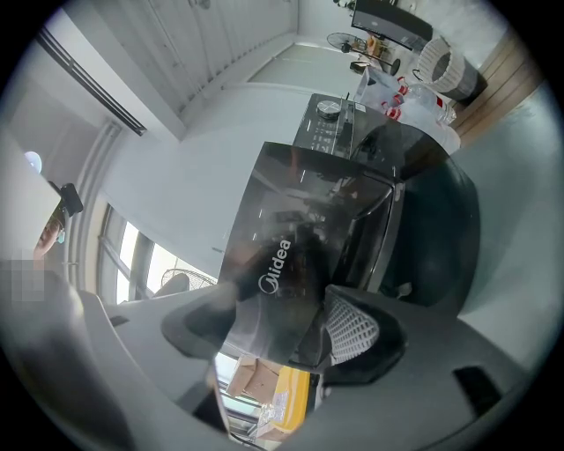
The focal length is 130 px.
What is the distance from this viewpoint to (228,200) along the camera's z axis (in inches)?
42.86

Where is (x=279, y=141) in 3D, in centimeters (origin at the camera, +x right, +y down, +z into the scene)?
(-0.9, -78.4, 116.1)

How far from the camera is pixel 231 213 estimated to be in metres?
1.07

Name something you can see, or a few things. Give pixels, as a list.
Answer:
- logo (283, 256)

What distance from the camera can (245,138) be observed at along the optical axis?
1188 millimetres

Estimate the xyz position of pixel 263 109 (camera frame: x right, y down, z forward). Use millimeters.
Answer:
(-192, -1306, 1254)

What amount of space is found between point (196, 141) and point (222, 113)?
19.20 inches

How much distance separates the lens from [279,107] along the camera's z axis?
124.8 centimetres

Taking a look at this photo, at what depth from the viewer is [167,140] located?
123.5 centimetres

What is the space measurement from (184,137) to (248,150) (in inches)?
36.91

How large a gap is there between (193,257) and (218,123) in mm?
1472

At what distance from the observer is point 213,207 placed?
42.75 inches

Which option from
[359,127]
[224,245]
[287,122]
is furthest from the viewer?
[287,122]

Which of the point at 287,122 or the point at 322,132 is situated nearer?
the point at 322,132

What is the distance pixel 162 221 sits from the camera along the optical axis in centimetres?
109.8

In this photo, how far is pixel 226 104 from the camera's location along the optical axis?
131.5 centimetres

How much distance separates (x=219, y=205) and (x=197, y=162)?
0.58 m
